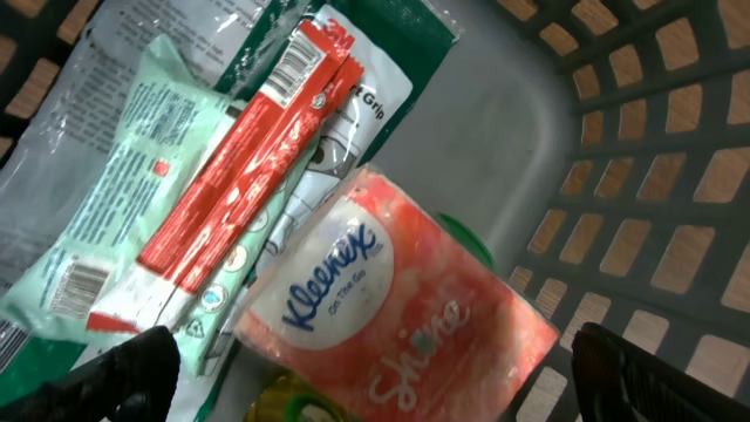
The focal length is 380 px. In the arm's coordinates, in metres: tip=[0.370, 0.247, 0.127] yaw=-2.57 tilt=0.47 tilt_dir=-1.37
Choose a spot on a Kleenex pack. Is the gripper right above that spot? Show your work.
Kleenex pack: pixel (399, 311)
Going straight down, the gripper lands at: (371, 346)
Error right in the image ≈ 0.006 m
Error up in the image ≈ 0.009 m
Image right, in the arm's axes = (cos(yaw), sin(yaw)) = (cos(-2.57), sin(-2.57)) = (-0.841, -0.541)
Image up, in the arm's axes = (-sin(yaw), cos(yaw)) = (0.541, -0.841)
Move = error right × image right + error up × image up = 0.006 × (-0.841, -0.541) + 0.009 × (0.541, -0.841) = (0.000, -0.011) m
Goal = tip + move = (0.370, 0.247) + (0.000, -0.011) = (0.370, 0.236) m
Distance to move = √(0.000² + (-0.011)²) = 0.011 m
Lined up (within 0.02 m)? 0.011 < 0.02, so yes
